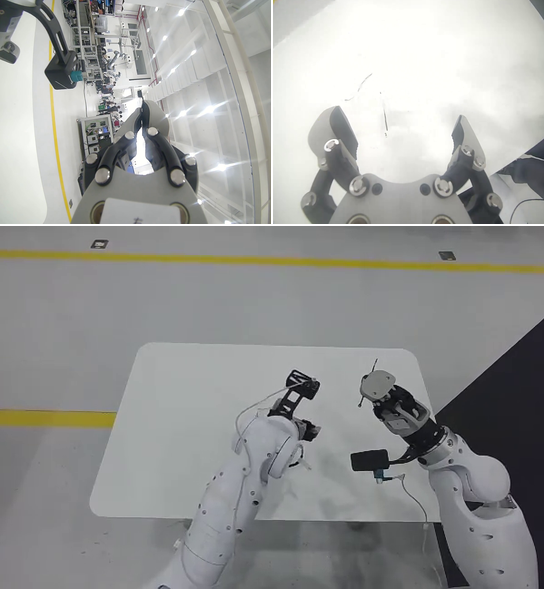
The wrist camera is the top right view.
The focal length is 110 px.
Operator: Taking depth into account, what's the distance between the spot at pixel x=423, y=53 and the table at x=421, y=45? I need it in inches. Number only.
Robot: 0.9
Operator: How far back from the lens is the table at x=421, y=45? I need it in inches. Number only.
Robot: 10.7
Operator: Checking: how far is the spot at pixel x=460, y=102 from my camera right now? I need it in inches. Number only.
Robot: 10.6
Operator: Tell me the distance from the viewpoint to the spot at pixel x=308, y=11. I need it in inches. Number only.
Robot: 11.0
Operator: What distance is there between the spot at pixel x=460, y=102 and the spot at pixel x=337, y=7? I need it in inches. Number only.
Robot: 16.1
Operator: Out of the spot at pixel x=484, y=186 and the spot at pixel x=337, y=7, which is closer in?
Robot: spot at pixel x=484, y=186
